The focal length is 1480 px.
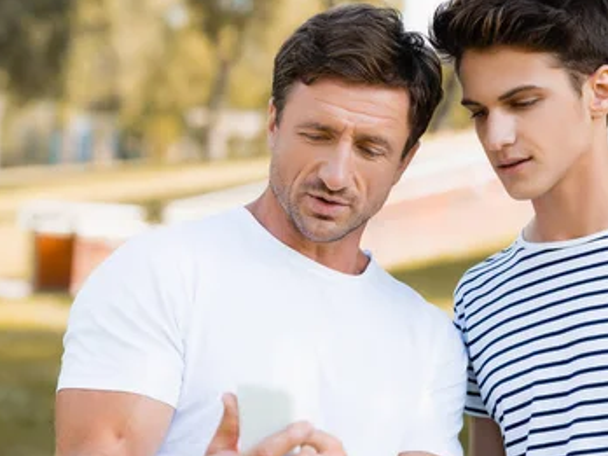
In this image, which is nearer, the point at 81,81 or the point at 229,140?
the point at 81,81

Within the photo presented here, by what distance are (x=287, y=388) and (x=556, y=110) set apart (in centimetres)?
81

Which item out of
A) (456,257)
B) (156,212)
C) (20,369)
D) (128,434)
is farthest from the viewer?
(156,212)

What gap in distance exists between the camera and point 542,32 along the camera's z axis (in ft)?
9.95

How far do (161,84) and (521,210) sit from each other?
126 ft

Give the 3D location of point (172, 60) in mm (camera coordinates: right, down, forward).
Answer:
(-4885, -6221, 55441)

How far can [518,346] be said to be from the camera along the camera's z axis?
3.08m

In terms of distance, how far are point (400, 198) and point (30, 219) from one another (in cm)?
749

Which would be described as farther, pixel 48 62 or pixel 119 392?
pixel 48 62

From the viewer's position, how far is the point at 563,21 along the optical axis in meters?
3.06

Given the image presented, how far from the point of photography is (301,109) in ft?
9.64

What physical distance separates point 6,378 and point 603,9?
13.5 m

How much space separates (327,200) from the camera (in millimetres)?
2879

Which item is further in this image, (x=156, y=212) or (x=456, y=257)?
(x=156, y=212)

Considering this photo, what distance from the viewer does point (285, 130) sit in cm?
297

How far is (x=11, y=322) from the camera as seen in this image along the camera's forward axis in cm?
2081

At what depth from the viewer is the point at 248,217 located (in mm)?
2984

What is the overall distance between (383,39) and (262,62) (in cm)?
5079

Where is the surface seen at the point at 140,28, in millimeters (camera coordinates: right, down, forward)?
(-5410, -6605, 49656)

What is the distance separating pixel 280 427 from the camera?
2343 mm

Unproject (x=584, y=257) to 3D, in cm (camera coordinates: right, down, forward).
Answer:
(58, 6, 305)

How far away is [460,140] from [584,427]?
22.6m

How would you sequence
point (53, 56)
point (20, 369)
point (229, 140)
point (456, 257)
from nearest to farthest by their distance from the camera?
point (20, 369) < point (456, 257) < point (53, 56) < point (229, 140)
